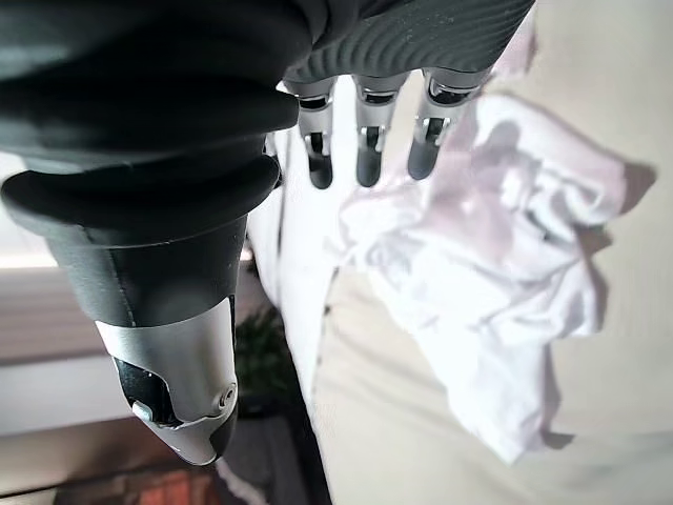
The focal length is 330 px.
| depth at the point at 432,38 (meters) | 0.082 |
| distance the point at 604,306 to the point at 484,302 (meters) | 0.070 |
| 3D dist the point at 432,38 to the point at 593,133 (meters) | 0.194 |
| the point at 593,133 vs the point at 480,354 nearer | point at 593,133 |
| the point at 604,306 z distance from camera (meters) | 0.218 |
